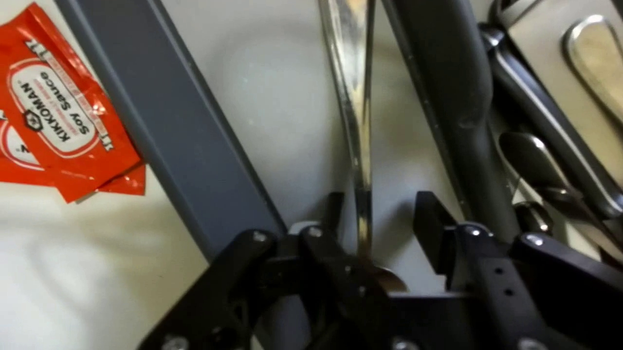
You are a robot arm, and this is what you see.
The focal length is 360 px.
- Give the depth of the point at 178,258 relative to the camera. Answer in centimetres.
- 18.5 centimetres.
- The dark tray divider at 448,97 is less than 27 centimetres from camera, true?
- Yep.
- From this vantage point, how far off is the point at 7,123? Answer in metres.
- 0.158 metres.
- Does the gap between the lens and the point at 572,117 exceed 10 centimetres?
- Yep.
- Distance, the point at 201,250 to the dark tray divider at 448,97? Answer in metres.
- 0.116 metres.
